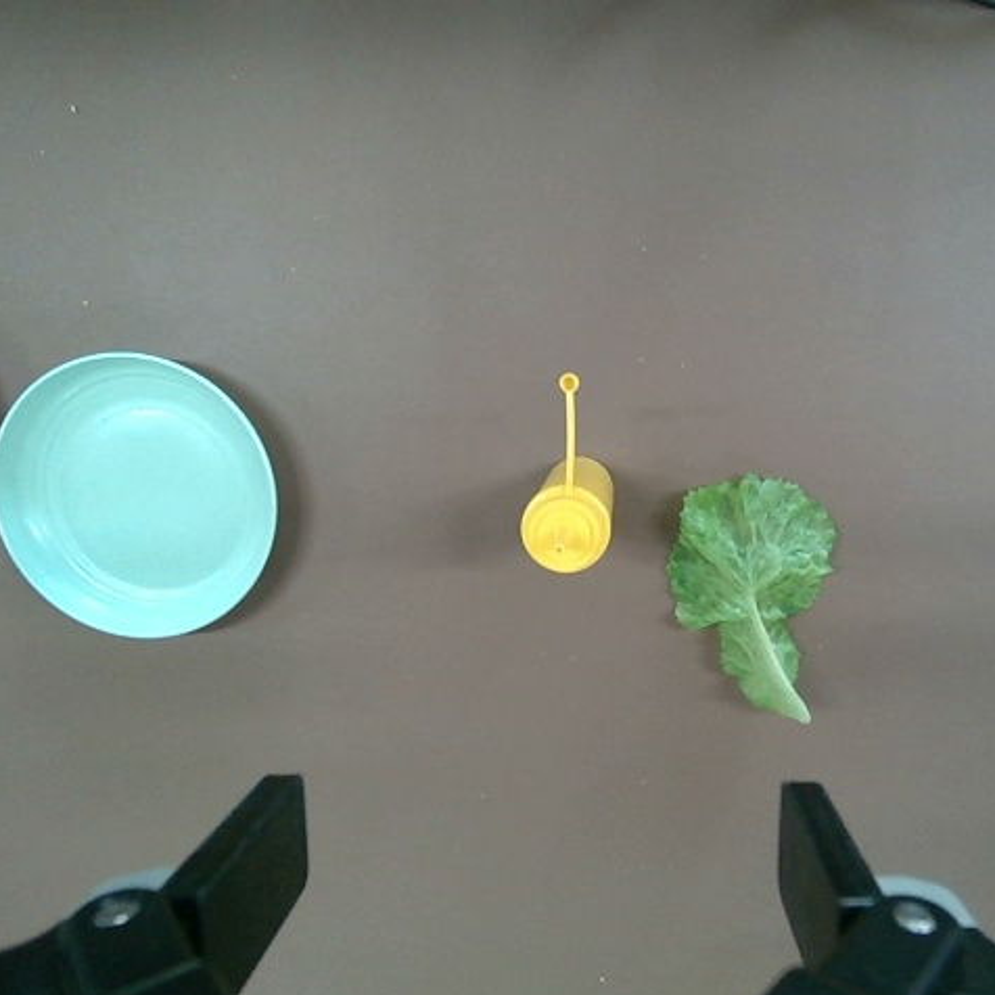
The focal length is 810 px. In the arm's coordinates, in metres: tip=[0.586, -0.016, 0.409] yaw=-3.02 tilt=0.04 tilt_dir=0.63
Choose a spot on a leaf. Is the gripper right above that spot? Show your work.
Leaf: at (749, 563)
Where the gripper would land: (592, 553)
Offset right in the picture: about 0.103 m
Offset up in the picture: about -0.033 m
Picture right, in the arm's axes = (cos(yaw), sin(yaw)) = (cos(-3.02), sin(-3.02)) = (-0.993, -0.121)
Picture up, in the arm's axes = (-sin(yaw), cos(yaw)) = (0.121, -0.993)
Move = offset right * picture right + offset up * picture up = 0.103 * (-0.993, -0.121) + (-0.033) * (0.121, -0.993) = (-0.106, 0.020) m
Goal = tip + move = (0.586, -0.016) + (-0.106, 0.020) = (0.480, 0.004) m
Length of the move = sqrt((-0.106)^2 + 0.020^2) = 0.108 m
Lined up (within 0.02 m)? 0.108 >= 0.02, so no
